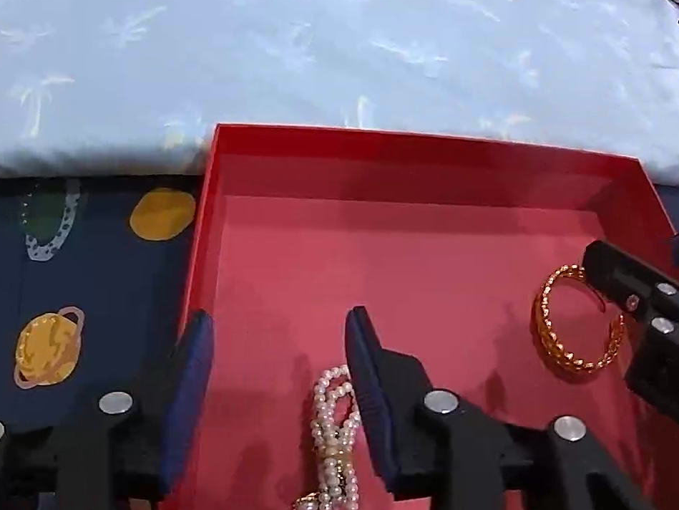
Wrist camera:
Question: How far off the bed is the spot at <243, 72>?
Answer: Approximately 3.5 cm.

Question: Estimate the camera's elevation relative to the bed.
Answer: Approximately 17.8 cm.

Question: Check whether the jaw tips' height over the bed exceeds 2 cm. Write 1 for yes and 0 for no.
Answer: 1.

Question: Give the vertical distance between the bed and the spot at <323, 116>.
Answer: Approximately 3.3 cm.

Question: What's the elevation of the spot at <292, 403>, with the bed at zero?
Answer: Approximately 0.0 cm.

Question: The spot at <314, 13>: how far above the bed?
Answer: Approximately 3.6 cm.

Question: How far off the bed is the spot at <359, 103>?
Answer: Approximately 3.3 cm.

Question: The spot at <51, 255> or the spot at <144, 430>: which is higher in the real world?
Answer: The spot at <144, 430>.

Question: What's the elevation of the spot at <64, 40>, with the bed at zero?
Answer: Approximately 4.4 cm.

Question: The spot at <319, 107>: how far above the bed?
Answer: Approximately 3.3 cm.

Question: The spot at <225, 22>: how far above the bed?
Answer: Approximately 3.8 cm.

